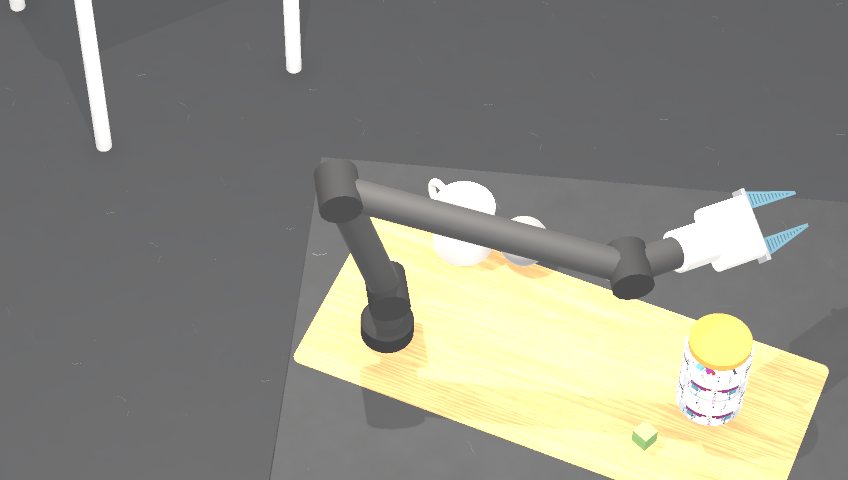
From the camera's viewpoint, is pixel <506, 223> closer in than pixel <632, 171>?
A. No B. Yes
B. Yes
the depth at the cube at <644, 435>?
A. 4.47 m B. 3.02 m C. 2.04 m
B. 3.02 m
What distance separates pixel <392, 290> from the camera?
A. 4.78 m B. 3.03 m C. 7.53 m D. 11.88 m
B. 3.03 m
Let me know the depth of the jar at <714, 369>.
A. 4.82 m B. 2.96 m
B. 2.96 m
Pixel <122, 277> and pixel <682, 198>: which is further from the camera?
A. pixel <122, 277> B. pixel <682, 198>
A. pixel <122, 277>
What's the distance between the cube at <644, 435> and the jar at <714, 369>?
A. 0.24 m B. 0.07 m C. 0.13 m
C. 0.13 m
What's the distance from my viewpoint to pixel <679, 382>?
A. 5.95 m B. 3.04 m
B. 3.04 m
